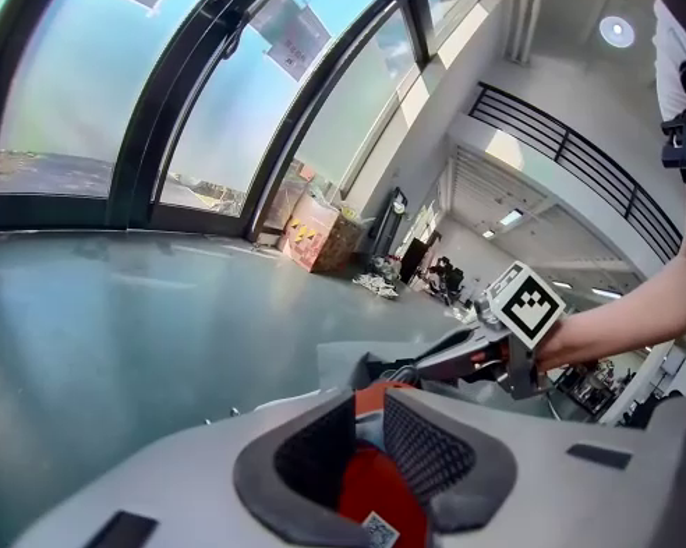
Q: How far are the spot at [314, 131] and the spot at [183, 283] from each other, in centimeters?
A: 139.3 centimeters.
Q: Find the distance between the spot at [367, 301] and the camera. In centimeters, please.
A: 161.6 centimeters.
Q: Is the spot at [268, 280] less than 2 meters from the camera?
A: Yes.
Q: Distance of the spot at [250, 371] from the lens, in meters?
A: 0.582 meters.
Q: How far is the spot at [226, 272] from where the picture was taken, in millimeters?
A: 1011 millimeters.
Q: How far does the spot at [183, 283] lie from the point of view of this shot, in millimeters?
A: 768 millimeters.
